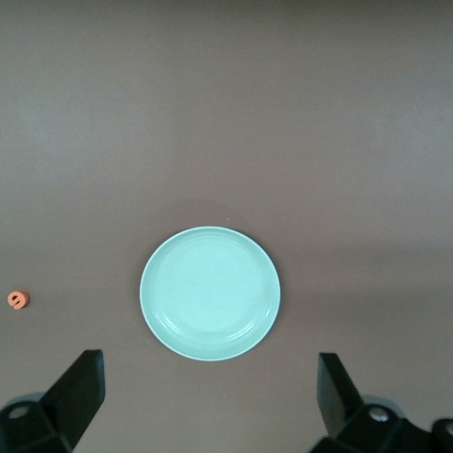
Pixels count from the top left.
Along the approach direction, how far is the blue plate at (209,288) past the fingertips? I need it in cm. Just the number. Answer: 36.7
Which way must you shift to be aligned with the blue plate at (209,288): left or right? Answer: left
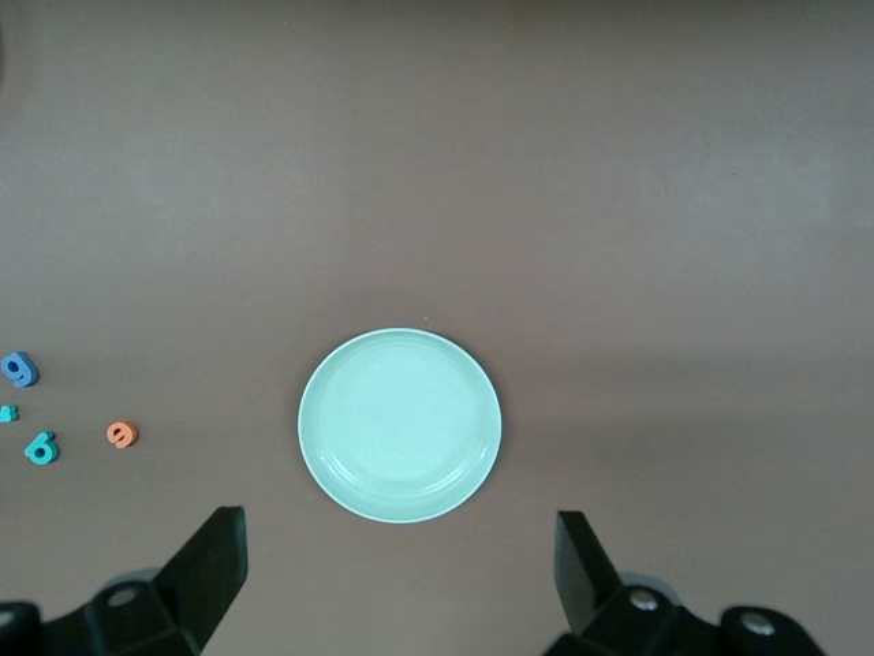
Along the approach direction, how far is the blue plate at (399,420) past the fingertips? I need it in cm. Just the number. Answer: 36.8
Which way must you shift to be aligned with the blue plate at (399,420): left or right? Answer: left
